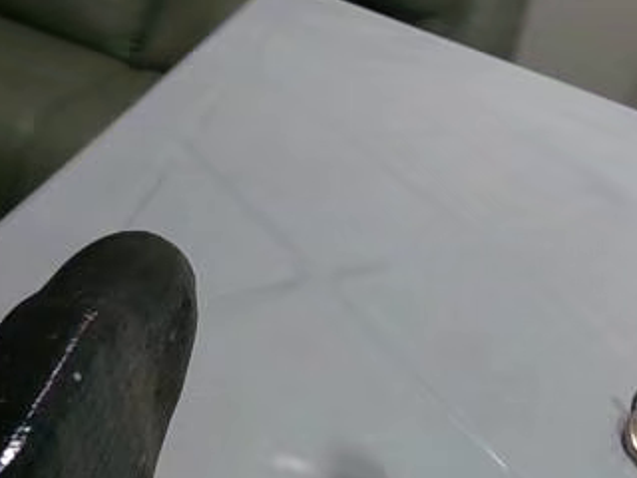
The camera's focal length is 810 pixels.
more remote of the surface at (488, 379) and the surface at (321, 401)	the surface at (488, 379)
further back: the surface at (122, 469) or the surface at (460, 329)	the surface at (460, 329)
the surface at (315, 437) or the surface at (144, 128) farther away	the surface at (144, 128)
